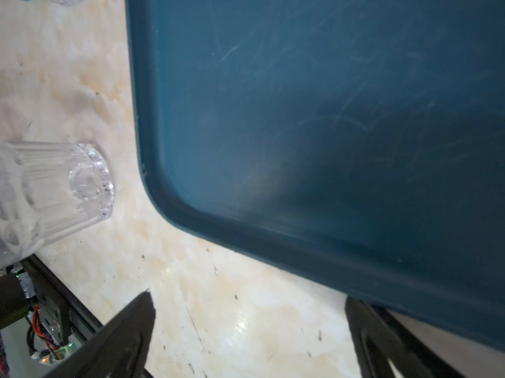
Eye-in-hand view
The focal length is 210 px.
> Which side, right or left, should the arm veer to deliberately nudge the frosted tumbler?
left
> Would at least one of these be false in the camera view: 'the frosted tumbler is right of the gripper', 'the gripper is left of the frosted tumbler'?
yes
